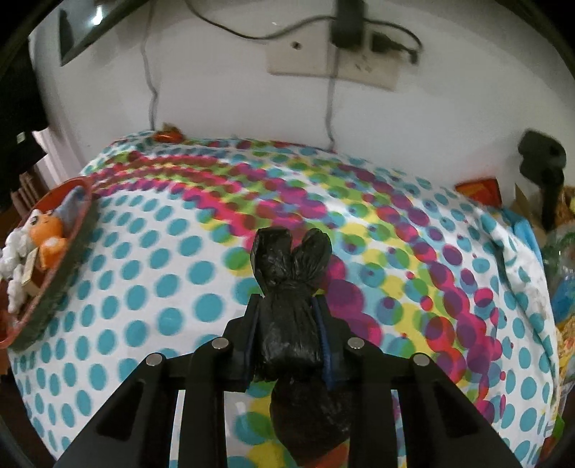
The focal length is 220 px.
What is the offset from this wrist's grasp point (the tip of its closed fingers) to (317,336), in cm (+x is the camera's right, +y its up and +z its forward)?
(1.2, -0.2, -4.1)

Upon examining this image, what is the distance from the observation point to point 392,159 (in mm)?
277

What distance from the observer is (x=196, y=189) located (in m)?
0.251

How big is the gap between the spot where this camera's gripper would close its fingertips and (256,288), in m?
0.046

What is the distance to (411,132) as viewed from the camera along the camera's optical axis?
9.27 inches

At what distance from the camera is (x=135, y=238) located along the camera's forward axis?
20.1cm

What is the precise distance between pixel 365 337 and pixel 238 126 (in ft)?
1.138

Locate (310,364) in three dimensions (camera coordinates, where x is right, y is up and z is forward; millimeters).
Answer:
(9, -48, 80)

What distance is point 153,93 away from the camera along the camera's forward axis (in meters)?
0.304

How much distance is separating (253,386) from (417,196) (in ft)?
0.887

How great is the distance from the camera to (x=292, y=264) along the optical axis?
0.132m

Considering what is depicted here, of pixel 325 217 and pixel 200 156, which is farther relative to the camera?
pixel 200 156

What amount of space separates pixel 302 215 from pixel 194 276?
117 mm

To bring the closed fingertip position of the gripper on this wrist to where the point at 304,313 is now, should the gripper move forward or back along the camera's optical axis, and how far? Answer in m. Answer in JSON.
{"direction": "back", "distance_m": 0.030}

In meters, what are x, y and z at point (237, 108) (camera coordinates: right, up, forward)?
(-0.079, 0.215, 0.299)

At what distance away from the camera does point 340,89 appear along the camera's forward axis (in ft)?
0.756

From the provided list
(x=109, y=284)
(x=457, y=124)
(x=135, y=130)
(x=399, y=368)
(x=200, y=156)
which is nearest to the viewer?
(x=399, y=368)

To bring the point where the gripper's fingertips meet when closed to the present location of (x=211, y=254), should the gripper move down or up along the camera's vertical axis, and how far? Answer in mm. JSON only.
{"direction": "up", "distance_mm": 28}

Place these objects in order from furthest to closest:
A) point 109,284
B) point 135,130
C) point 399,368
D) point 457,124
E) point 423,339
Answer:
point 135,130 → point 457,124 → point 109,284 → point 423,339 → point 399,368

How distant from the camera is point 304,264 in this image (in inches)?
5.18

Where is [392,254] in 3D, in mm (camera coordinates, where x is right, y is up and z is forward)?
(96, -9, 185)

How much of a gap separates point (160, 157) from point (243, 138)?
5.94 inches

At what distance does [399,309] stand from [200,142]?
384 millimetres

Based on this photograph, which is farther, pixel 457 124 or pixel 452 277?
pixel 457 124

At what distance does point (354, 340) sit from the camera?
0.255 feet

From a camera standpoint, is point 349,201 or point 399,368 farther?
point 349,201

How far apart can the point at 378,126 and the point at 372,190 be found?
0.319 feet
